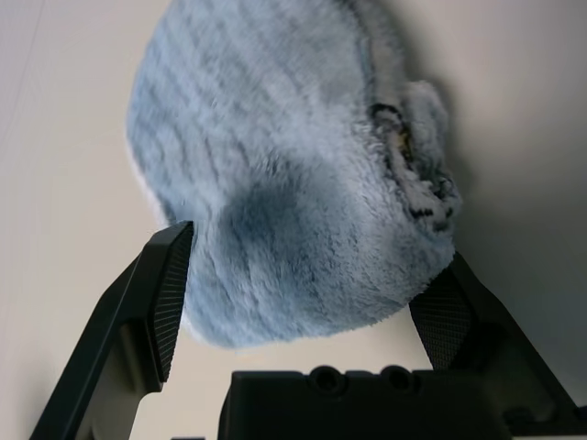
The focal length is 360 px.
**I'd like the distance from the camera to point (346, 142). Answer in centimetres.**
About 11.1 cm.

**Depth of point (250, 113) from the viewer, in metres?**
About 0.131 m.

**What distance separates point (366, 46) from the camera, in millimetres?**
About 112 mm.

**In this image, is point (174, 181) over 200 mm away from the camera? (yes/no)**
No.

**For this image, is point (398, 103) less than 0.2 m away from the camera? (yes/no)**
Yes.

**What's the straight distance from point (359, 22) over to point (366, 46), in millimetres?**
About 8 mm.

